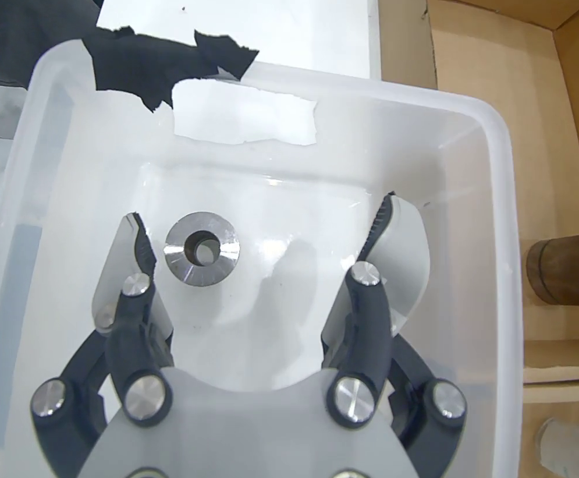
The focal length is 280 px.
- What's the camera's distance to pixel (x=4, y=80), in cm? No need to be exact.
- 28 centimeters
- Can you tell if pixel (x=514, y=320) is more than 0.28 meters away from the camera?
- no
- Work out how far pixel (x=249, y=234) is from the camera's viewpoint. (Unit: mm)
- 195 millimeters
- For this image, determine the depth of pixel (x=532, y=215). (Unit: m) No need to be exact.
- 0.24 meters
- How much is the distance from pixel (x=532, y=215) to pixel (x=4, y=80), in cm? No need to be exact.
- 59 centimeters
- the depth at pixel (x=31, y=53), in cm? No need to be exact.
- 26 centimeters
